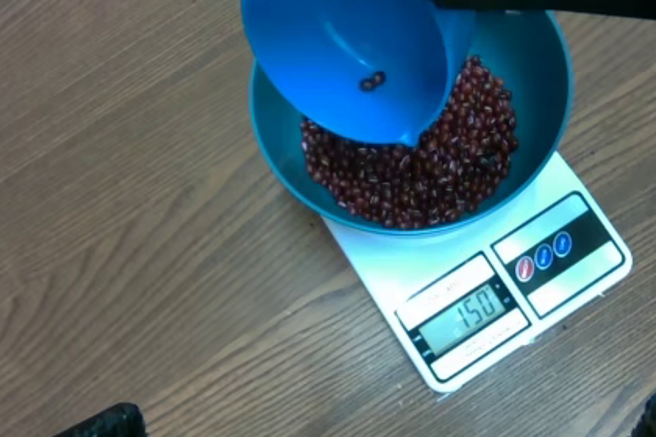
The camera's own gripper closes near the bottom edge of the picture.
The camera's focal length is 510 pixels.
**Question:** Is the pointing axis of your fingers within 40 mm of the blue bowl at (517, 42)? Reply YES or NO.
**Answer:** NO

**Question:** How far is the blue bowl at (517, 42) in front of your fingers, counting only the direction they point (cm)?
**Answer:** 25.0 cm

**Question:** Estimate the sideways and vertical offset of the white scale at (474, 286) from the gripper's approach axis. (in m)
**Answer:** 0.048 m right, 0.086 m down

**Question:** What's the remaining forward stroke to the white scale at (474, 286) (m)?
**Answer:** 0.207 m

